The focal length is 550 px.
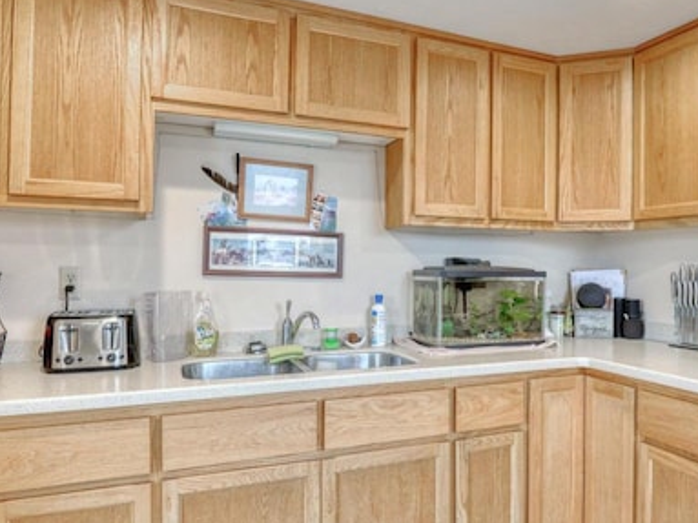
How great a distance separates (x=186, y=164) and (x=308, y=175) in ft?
1.57

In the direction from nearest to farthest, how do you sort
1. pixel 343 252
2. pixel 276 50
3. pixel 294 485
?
pixel 294 485 < pixel 276 50 < pixel 343 252

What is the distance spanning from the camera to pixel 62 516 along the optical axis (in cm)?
151

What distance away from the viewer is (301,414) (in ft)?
5.55

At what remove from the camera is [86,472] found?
4.97ft

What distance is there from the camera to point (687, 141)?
2.06m

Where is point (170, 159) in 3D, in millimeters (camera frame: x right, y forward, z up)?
(-675, 2217, 389)

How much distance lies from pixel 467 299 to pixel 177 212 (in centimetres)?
121

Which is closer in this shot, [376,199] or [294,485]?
[294,485]

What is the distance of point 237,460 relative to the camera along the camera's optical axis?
64.2 inches

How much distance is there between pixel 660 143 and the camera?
85.9 inches

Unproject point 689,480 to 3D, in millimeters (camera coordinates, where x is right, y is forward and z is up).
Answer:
(1073, 1622, -688)

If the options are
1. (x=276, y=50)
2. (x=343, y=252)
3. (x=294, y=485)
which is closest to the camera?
(x=294, y=485)

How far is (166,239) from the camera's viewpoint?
2210mm

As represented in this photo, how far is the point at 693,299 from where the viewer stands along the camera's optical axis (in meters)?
2.20

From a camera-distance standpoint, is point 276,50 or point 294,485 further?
point 276,50

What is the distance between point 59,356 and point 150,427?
0.47 m

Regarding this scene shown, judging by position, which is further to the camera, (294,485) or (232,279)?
(232,279)

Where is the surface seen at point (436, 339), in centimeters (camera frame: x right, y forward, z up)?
(37, 226, -33)

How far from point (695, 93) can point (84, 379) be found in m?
2.35

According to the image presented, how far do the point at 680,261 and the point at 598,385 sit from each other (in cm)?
83

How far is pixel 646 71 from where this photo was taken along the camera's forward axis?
2.25m

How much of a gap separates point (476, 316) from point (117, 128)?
1.50 metres
